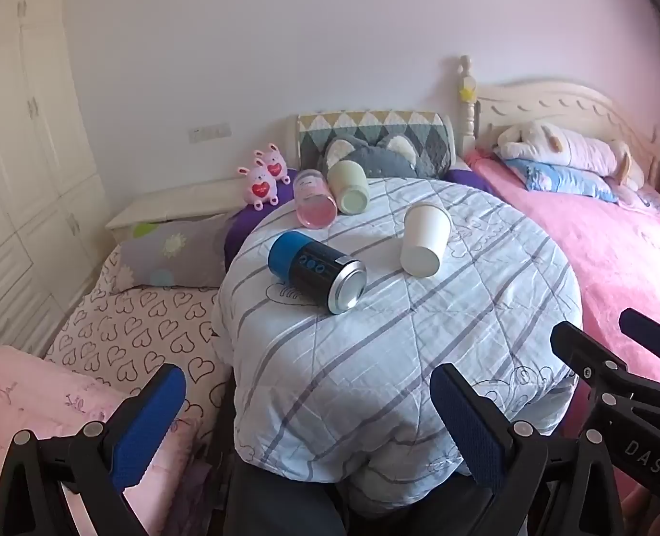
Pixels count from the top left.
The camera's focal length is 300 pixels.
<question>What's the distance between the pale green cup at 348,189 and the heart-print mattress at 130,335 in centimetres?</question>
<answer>94.2</answer>
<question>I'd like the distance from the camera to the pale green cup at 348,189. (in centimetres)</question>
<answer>50.1</answer>
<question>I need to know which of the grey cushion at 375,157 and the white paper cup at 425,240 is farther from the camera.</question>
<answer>grey cushion</answer>
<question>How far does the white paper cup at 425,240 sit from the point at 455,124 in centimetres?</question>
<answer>123.8</answer>
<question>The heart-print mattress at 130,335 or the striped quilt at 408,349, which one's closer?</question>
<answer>striped quilt</answer>
